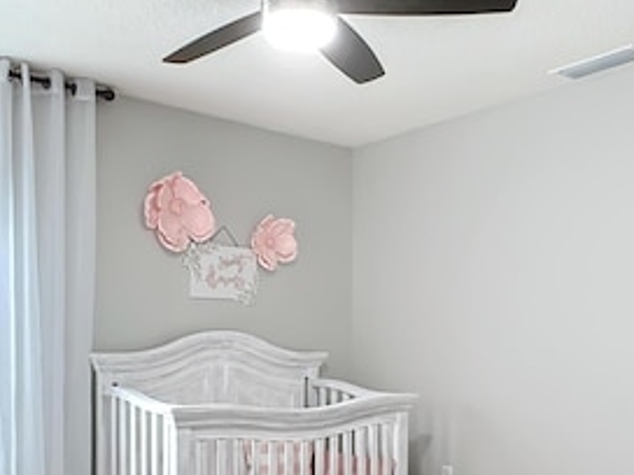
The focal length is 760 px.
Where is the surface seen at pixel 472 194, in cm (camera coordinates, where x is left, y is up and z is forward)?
(-85, 22, 426)

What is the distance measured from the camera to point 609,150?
3.67m

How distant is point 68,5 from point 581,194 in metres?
2.44

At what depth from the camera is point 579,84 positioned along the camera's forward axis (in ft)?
12.4

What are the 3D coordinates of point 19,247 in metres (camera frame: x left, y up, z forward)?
(1.35, -0.06, 3.40)

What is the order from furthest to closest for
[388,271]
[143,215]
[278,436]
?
1. [388,271]
2. [143,215]
3. [278,436]

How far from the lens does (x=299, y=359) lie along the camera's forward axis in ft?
14.5

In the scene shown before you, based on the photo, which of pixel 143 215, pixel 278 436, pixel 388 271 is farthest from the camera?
pixel 388 271

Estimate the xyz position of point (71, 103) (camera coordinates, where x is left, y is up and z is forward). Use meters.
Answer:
(1.18, 0.63, 3.71)

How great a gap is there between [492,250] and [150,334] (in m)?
1.88

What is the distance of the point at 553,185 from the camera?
12.7 feet

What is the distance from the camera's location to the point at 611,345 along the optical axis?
354 centimetres

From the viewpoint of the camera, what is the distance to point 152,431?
3226 mm

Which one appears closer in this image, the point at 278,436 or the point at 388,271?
the point at 278,436

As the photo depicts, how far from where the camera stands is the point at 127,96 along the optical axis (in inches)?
156

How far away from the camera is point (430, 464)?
426cm

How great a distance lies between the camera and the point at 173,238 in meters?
4.01

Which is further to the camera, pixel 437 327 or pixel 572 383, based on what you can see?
pixel 437 327

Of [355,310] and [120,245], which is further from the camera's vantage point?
[355,310]

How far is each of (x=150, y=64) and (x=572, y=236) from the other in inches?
85.0

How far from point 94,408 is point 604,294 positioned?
98.9 inches

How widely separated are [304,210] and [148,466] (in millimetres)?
1989

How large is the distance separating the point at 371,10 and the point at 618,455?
2.38 meters
